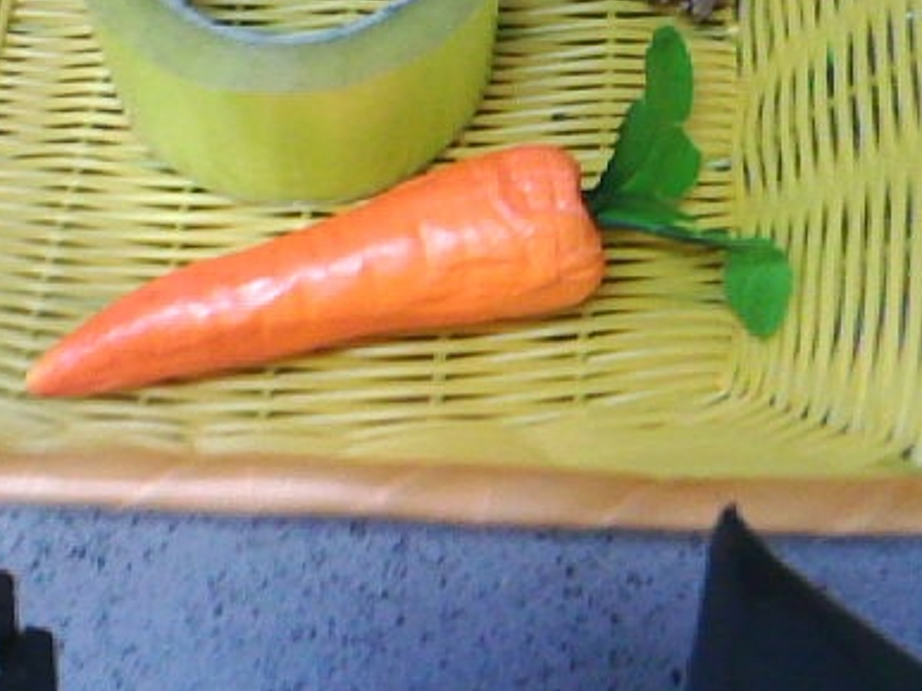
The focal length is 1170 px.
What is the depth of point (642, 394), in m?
0.289
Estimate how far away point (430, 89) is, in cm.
28.9
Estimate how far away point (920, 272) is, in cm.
25.7
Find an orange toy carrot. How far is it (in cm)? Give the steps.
Pixel: (489, 234)
Edges: (73, 331), (592, 216)
Span in pixels = √((592 − 73)² + (331 − 216)²) = 532 px
Real span ≈ 12.6 cm
Depth = focal length × real span ÷ span in pixels = 1170 × 12.6 ÷ 532 = 27.7 cm
